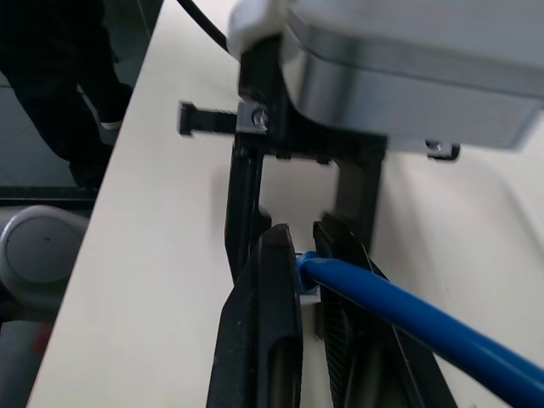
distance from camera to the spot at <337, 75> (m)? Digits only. 0.061
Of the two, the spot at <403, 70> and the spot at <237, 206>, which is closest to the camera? spot at <403, 70>
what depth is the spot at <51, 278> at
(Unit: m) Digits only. 0.291
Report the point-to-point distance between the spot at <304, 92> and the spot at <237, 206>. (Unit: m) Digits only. 0.059
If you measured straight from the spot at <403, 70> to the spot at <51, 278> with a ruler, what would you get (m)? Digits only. 0.328
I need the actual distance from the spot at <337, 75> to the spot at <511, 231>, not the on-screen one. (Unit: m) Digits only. 0.192
